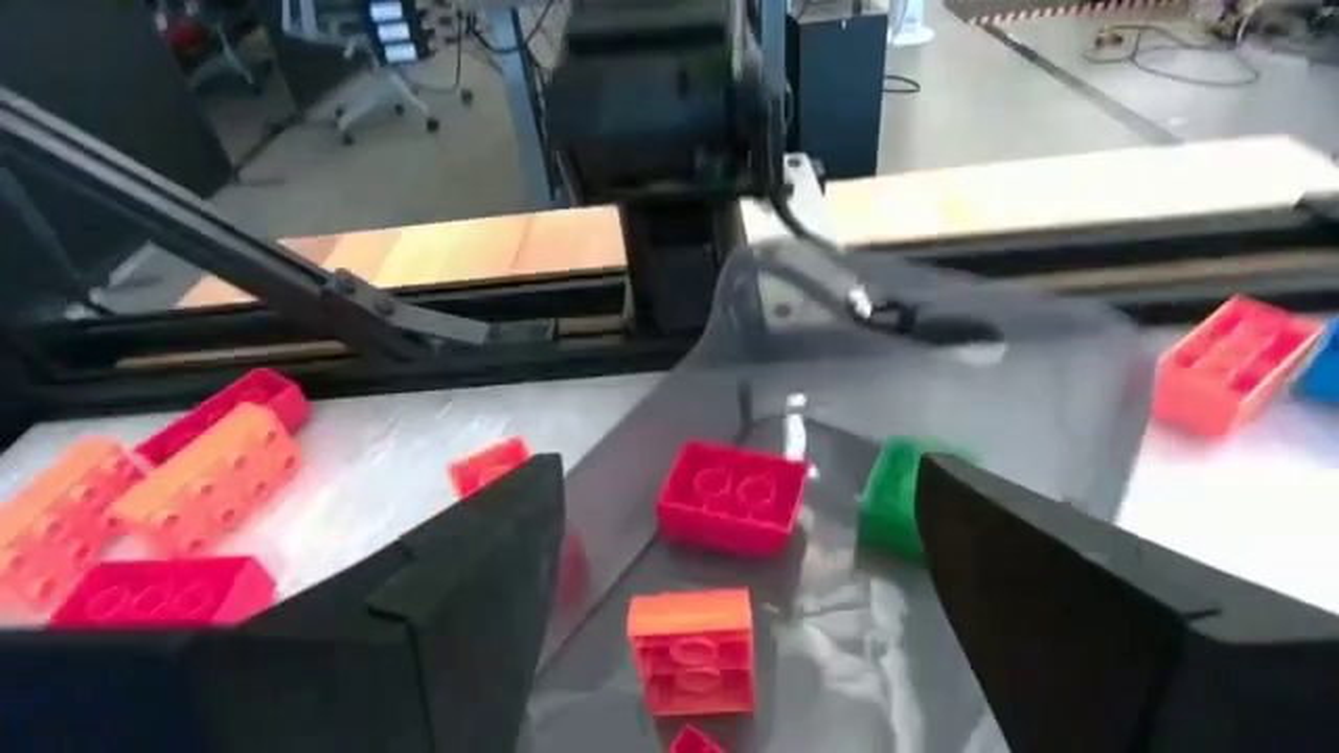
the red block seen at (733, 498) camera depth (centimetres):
24
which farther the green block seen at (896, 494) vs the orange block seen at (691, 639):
green block
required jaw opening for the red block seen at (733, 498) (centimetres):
5
